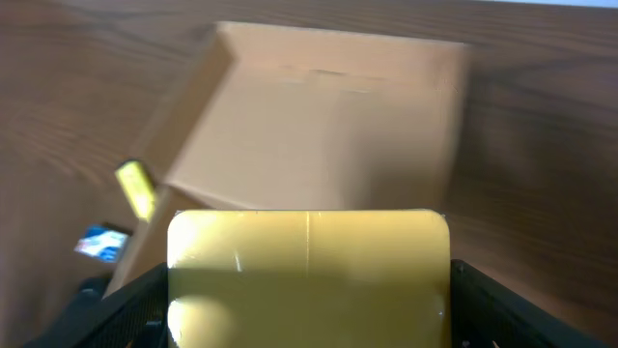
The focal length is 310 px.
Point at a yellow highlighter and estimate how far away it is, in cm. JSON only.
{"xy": [138, 188], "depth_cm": 35.8}
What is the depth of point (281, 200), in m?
0.222
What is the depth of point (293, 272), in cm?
8.7
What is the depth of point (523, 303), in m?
0.070
